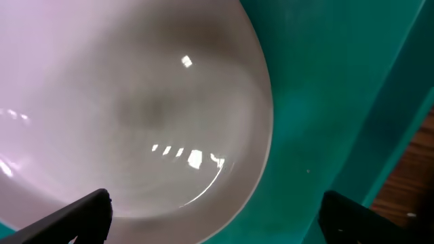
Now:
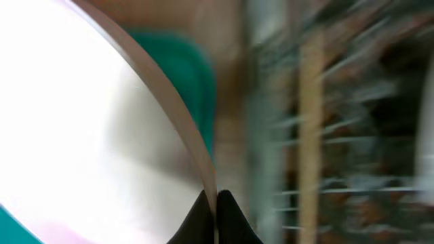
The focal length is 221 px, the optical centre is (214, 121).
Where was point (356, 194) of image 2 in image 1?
out of view
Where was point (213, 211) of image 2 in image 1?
on the gripper
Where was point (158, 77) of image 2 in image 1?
moved
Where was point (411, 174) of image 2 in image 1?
out of view
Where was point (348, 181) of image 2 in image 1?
out of view
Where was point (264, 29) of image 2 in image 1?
out of view
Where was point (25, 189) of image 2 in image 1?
out of view
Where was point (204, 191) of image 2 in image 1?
on the gripper
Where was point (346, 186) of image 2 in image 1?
out of view
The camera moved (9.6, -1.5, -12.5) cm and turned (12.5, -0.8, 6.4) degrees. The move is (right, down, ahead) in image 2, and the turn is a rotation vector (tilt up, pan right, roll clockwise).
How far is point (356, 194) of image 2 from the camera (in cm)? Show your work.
In image 1: out of view, so can't triangulate
Estimated depth ≈ 22.3 cm
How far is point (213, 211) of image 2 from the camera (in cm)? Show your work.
In image 1: it moves with the camera, so can't triangulate
Estimated depth ≈ 7.9 cm
